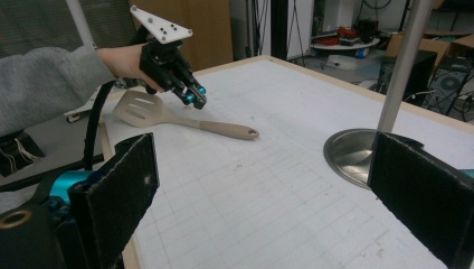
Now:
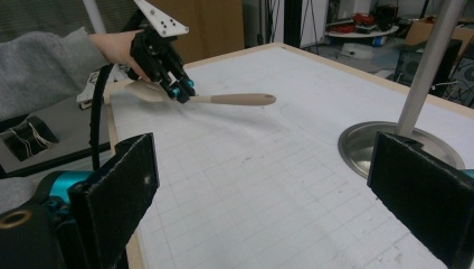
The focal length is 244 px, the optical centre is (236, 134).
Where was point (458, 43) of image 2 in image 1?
[434, 54]
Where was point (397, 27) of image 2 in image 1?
[378, 39]
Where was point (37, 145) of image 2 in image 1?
[22, 159]
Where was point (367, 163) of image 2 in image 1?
[350, 167]
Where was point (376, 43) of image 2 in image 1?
[359, 54]
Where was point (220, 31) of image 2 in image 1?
[209, 44]
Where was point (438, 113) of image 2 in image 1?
[414, 120]
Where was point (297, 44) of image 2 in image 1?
[284, 56]
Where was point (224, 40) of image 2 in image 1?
[213, 53]
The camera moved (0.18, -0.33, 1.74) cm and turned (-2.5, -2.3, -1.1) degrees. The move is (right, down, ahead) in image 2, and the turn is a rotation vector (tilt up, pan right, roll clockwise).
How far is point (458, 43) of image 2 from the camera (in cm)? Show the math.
Same point in image 1: (434, 54)
Lens distortion: small
Without the rotation = (434, 54) rotated by (2.5, 2.3, 1.1) degrees = (456, 43)
Shift in x = 456 − 458 = -2 px, too small to triangulate
Estimated depth ≈ 156.8 cm
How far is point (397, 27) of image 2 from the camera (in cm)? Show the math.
Same point in image 1: (378, 39)
Lens distortion: small
Without the rotation = (378, 39) rotated by (2.5, 2.3, 1.1) degrees = (396, 27)
Shift in x = 396 − 397 = -1 px, too small to triangulate
Estimated depth ≈ 290.0 cm
